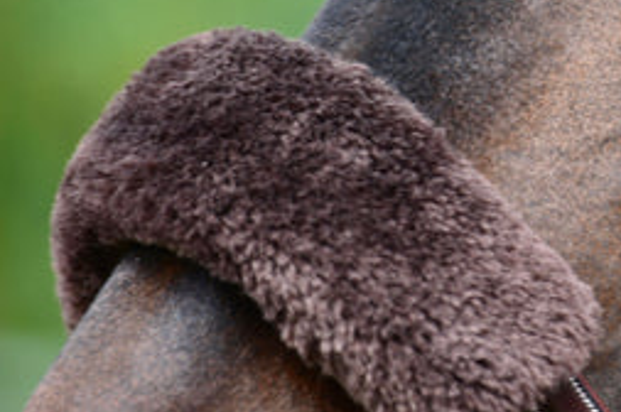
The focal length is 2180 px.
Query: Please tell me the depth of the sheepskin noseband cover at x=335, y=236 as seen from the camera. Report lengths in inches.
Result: ~30.4 inches
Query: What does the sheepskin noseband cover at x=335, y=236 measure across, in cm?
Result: ~9.2 centimetres
